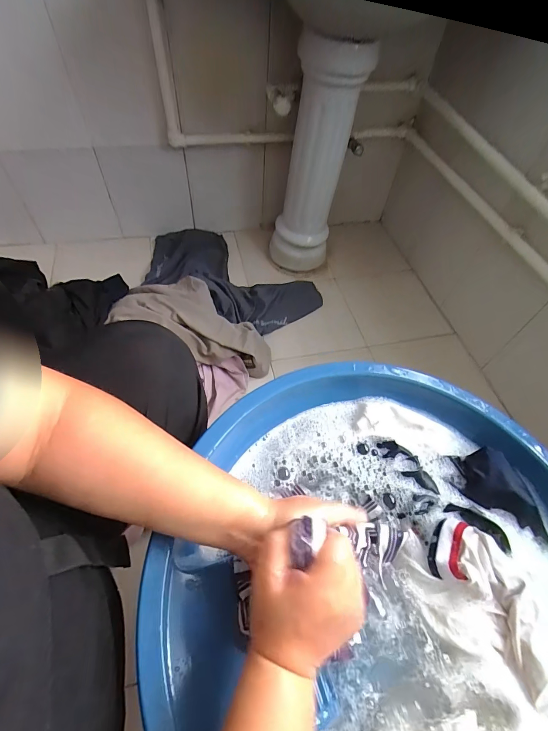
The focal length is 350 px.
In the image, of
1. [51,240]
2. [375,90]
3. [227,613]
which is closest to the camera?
[227,613]

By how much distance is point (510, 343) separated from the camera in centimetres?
91.3

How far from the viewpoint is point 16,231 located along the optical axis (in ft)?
3.902

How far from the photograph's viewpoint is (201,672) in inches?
11.56

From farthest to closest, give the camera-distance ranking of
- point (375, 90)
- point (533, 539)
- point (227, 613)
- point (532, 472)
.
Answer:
1. point (375, 90)
2. point (532, 472)
3. point (533, 539)
4. point (227, 613)

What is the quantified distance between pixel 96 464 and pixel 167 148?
41.80 inches

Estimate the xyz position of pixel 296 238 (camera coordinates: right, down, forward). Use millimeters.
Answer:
(74, -410, 1134)

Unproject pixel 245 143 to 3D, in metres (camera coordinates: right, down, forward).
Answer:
(-0.084, -0.665, 1.048)

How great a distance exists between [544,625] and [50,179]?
1.468 metres

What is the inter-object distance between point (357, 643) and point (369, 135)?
4.297ft

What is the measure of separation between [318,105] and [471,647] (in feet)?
3.297

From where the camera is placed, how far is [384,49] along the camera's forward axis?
831mm

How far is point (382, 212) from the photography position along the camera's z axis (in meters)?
1.398

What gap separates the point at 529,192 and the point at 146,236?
44.43 inches

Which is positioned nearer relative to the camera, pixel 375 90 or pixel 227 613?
pixel 227 613

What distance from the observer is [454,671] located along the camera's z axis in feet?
1.120

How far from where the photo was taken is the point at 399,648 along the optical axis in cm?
34.7

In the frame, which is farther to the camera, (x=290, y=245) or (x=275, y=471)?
(x=290, y=245)

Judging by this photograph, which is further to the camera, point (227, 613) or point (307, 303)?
point (307, 303)

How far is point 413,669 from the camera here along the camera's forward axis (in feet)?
1.110

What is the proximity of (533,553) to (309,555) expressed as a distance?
0.314 m

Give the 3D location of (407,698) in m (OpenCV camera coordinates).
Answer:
(0.126, 0.313, 0.328)

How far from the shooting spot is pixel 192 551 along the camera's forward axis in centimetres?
35.6
